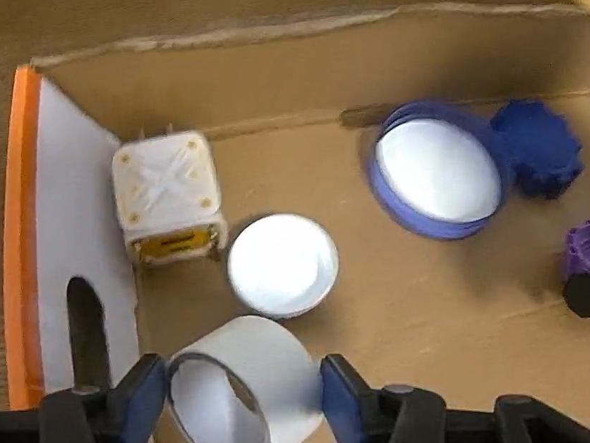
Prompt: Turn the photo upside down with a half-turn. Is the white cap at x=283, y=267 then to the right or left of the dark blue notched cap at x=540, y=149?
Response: Right.

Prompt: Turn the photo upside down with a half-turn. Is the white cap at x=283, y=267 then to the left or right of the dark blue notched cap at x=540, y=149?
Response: Right.

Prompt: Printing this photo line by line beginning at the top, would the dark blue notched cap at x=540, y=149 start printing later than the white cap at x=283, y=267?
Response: No.

